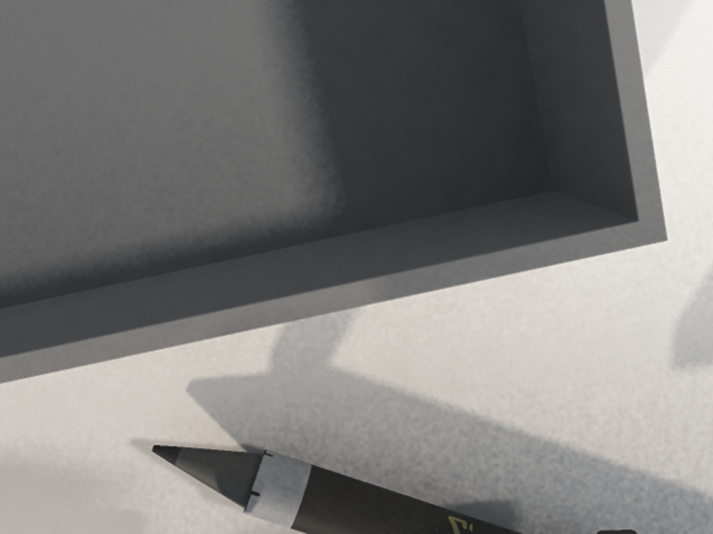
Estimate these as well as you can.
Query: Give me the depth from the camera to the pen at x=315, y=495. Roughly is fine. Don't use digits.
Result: One hundred thirty-two millimetres.
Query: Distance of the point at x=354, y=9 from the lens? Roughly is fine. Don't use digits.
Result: One hundred twenty-five millimetres.
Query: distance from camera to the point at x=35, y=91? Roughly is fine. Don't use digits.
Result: One hundred twenty-eight millimetres.
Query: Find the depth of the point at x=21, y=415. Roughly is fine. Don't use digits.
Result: One hundred forty millimetres.
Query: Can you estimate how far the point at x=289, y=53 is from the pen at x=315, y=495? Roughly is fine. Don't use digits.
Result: Seventy-one millimetres.
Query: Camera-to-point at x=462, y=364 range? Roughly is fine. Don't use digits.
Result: One hundred thirty-eight millimetres.
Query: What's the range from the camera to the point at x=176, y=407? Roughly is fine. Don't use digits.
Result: One hundred forty millimetres.
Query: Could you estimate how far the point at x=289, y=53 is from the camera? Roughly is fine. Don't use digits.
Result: One hundred twenty-six millimetres.
